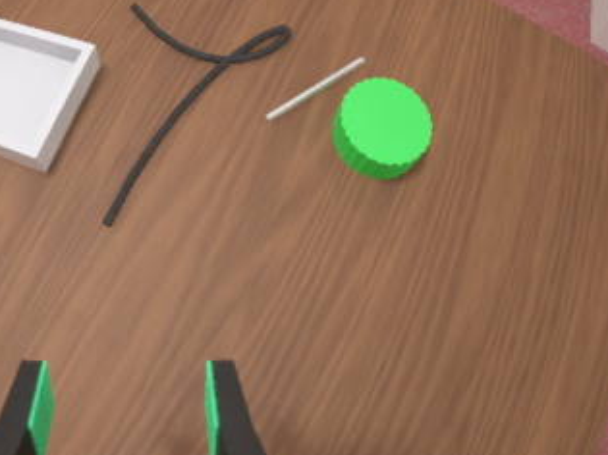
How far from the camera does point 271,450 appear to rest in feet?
0.949

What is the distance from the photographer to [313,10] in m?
0.377

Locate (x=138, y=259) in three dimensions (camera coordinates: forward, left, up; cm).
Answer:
(30.5, 9.4, -1.9)

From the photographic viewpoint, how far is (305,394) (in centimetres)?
30.1

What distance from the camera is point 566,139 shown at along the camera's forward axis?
38.5 cm

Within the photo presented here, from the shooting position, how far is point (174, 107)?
1.101 feet

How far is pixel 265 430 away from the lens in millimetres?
292

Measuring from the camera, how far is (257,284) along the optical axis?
1.029 ft

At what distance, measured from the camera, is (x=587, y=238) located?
364 millimetres
